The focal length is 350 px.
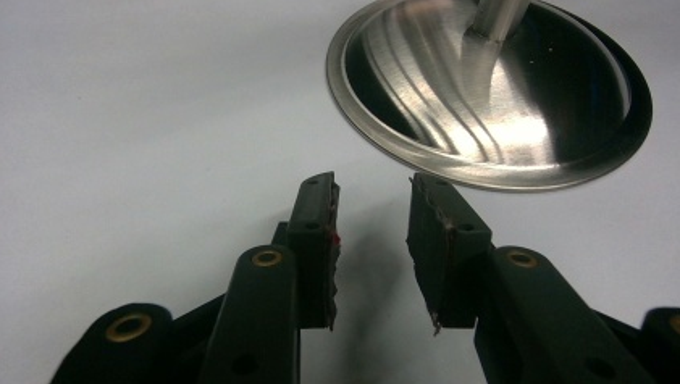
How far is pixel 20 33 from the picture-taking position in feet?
0.64

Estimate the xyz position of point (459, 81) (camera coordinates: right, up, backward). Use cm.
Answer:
(5.2, 4.9, -15.3)

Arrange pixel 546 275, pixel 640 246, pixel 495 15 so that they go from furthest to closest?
pixel 495 15
pixel 640 246
pixel 546 275

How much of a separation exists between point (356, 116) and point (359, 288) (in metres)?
0.07

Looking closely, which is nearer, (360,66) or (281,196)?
(281,196)

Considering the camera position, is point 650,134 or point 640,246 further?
point 650,134

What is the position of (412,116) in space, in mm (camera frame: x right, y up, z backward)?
(30, 31, -146)

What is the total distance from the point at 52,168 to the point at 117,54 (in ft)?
0.25

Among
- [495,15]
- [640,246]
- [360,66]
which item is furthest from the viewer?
[360,66]

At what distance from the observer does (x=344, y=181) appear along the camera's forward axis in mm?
135

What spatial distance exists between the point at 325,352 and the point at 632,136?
5.76 inches

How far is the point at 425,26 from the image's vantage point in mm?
173

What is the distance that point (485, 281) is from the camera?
6.6cm

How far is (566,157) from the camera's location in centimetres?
13.5

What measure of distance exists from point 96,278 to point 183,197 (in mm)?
38

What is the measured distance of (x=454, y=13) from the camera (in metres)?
0.18

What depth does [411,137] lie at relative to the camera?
0.460 feet

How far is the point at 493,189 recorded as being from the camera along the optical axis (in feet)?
0.43

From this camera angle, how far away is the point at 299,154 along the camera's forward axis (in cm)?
14.3

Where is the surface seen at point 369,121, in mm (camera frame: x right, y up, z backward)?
(12, 29, -146)

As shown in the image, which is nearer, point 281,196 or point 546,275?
point 546,275

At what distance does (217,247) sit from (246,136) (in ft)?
0.17

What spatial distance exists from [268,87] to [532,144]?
117 mm
